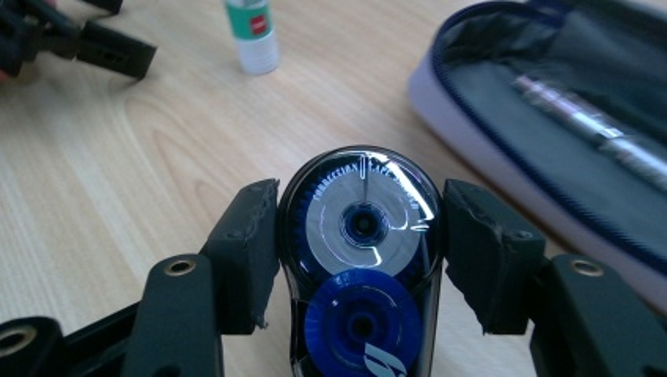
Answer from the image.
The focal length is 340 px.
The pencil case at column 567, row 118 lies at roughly 0.179 m from the camera.
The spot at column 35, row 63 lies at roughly 0.241 m from the camera.
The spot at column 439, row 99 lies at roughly 0.142 m from the camera.
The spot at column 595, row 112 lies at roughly 0.180 m from the camera.
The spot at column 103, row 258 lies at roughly 0.155 m from the camera.
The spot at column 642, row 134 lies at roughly 0.174 m from the camera.
